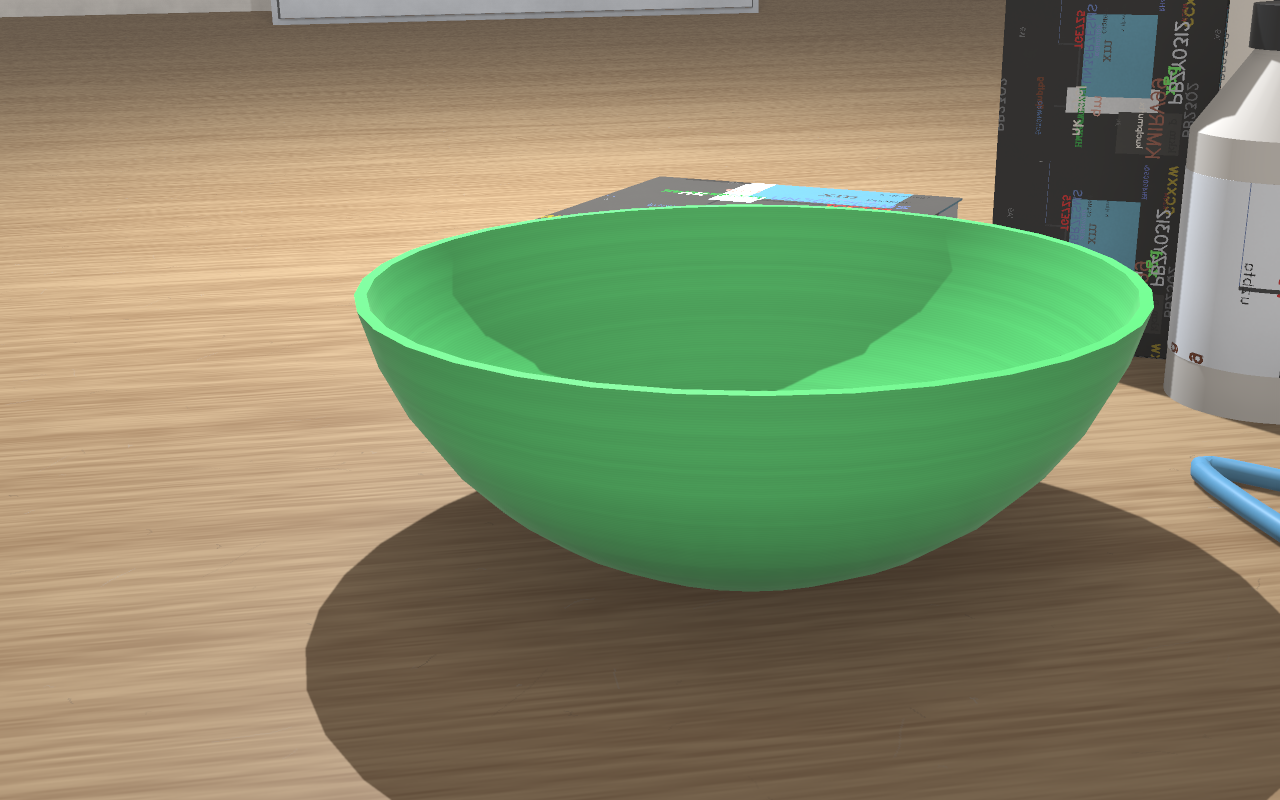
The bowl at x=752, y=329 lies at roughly 44.7 cm from the camera.
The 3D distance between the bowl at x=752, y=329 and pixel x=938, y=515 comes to 15.2 cm.
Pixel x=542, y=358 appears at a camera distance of 42.5 cm.
